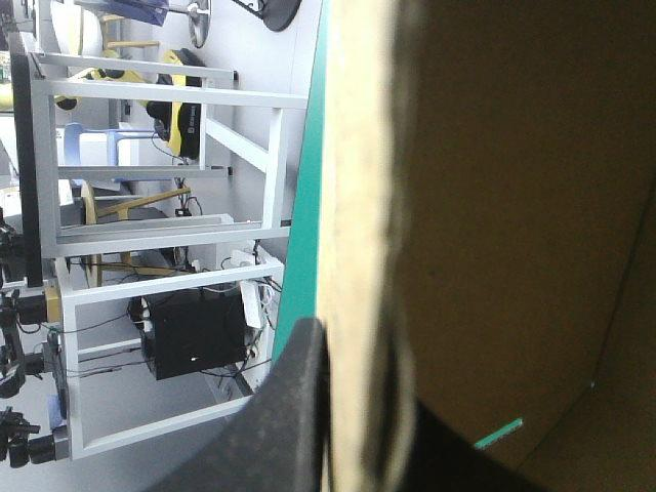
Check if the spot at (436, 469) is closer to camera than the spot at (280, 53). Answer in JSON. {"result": true}
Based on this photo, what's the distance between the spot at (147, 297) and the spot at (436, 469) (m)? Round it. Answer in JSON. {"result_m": 2.5}
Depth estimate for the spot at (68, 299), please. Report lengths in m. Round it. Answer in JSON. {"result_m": 2.0}
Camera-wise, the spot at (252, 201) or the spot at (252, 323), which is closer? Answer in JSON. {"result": "spot at (252, 323)"}
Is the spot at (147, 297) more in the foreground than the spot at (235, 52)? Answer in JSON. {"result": true}
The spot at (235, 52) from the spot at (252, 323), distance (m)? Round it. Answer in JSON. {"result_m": 1.6}
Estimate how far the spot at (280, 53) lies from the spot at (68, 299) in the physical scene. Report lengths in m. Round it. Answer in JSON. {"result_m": 1.5}
